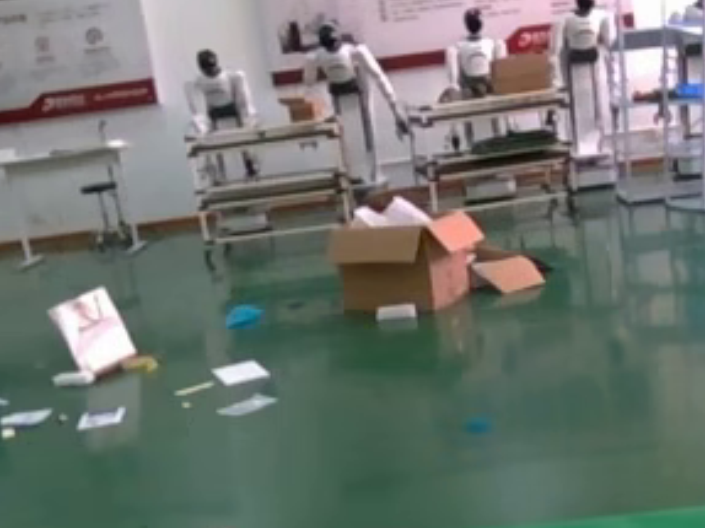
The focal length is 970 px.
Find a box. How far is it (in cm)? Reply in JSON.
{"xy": [391, 264], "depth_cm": 421.4}
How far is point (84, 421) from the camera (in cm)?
341.9
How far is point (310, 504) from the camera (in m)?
2.670
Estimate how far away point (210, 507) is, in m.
2.707
